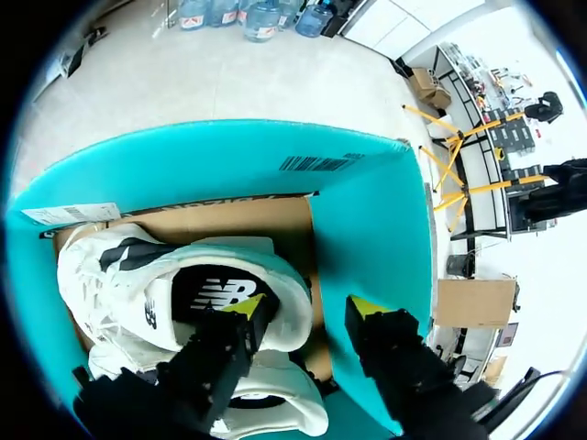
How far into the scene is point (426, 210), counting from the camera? About 8.9 centimetres from the camera.
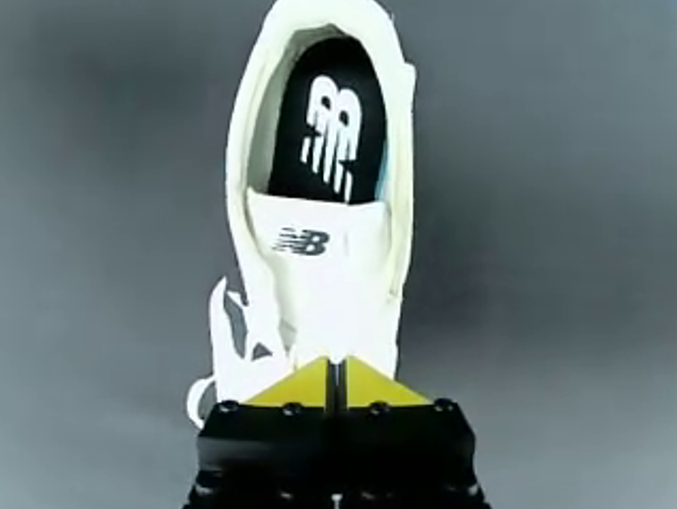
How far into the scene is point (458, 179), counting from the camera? About 25.9 centimetres from the camera.
